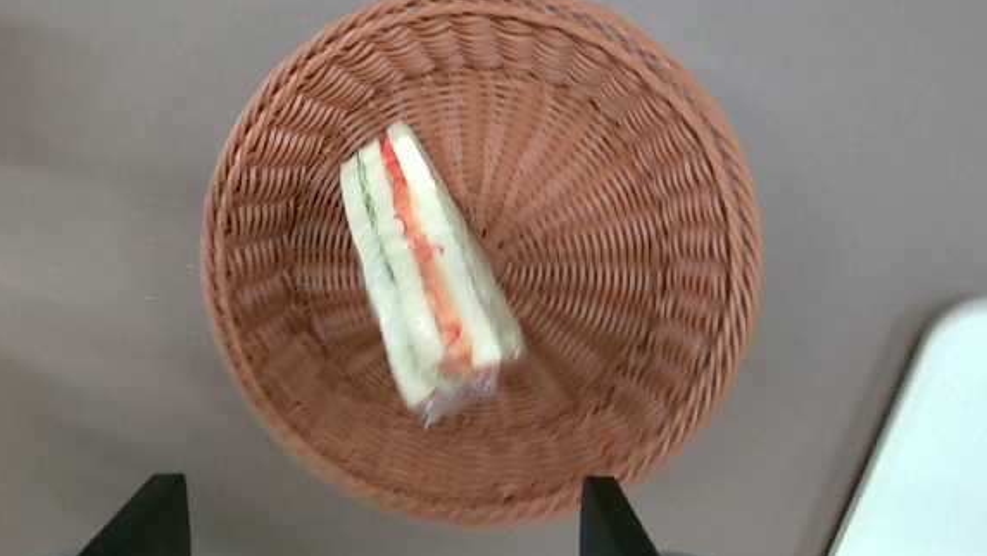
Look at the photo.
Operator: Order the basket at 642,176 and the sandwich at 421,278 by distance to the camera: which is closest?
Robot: The closer one is the sandwich.
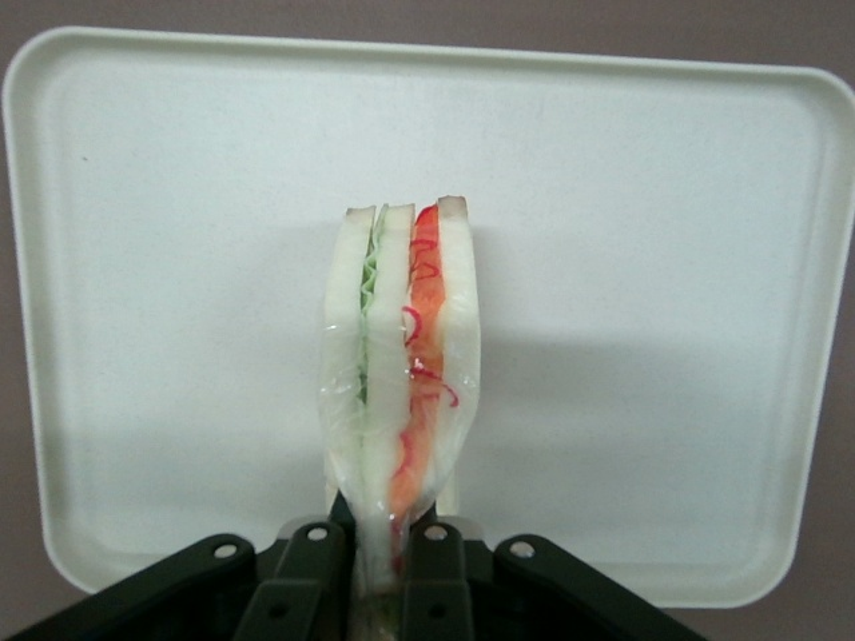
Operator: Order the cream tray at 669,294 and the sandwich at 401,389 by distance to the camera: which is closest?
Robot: The closer one is the sandwich.
